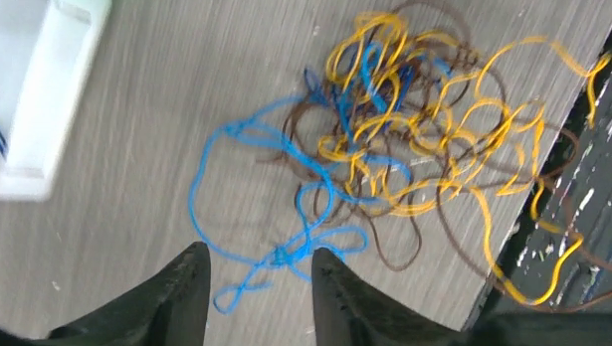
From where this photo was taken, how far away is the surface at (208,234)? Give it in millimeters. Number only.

283

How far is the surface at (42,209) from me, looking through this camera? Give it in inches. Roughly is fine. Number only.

10

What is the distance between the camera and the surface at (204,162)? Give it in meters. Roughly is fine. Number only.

0.27

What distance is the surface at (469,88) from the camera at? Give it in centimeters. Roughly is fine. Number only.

28

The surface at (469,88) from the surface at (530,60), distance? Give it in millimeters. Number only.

41

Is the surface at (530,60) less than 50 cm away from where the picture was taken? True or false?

True

